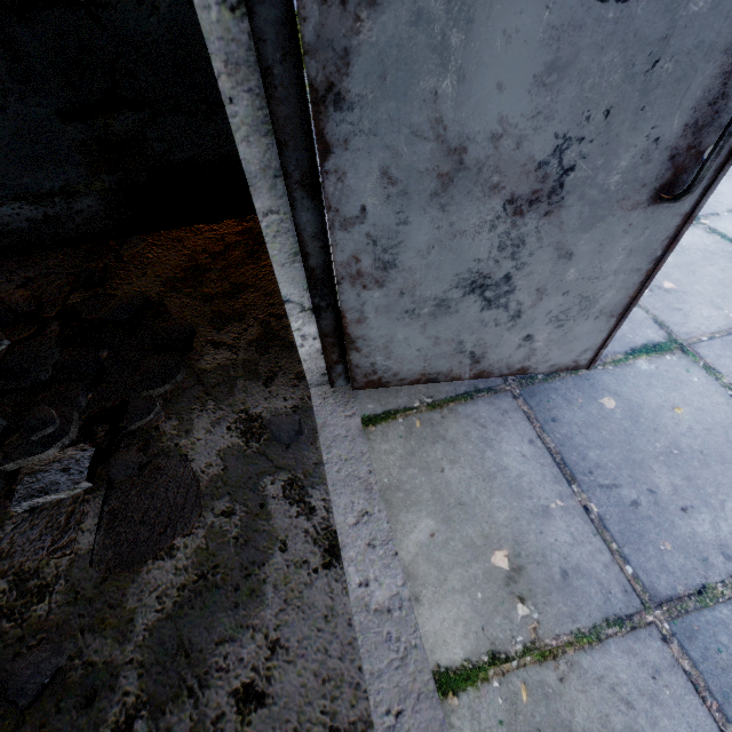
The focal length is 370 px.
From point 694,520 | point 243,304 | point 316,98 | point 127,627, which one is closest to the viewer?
point 316,98

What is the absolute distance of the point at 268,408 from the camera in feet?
5.73

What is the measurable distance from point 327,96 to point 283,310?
4.63ft

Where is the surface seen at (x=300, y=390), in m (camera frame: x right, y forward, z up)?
(-0.32, 1.80, -0.12)

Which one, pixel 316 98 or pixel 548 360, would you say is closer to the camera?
pixel 316 98

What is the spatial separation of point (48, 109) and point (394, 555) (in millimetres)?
3049

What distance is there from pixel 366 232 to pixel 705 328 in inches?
82.9

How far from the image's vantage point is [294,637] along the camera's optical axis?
3.89 feet

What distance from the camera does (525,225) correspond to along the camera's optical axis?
1159 millimetres

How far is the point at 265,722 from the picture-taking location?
3.50 feet

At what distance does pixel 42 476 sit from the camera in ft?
4.89

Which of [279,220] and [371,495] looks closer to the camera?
[279,220]

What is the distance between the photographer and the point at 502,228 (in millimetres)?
1159

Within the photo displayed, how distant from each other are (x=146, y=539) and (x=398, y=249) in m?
1.41

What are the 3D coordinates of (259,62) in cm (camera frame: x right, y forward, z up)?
(-24, 82, 68)

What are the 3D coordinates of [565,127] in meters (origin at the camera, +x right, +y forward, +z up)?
(0.52, 0.95, 0.62)

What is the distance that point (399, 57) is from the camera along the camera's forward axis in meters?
0.81

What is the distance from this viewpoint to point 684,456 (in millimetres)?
1593

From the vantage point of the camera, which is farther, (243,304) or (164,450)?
(243,304)

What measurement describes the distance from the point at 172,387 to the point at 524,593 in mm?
1783

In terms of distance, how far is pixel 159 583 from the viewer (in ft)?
4.28

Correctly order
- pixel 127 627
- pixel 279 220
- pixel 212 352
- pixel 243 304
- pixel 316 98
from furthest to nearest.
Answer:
pixel 243 304 → pixel 212 352 → pixel 127 627 → pixel 279 220 → pixel 316 98

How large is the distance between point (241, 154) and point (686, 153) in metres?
1.23
